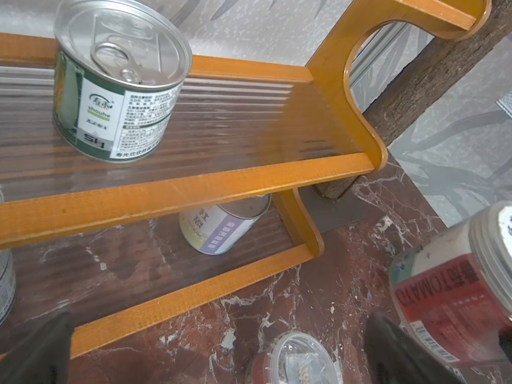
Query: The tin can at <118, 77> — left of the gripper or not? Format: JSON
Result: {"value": true}
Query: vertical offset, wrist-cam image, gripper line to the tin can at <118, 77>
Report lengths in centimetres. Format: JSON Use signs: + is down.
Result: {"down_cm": -5.5}
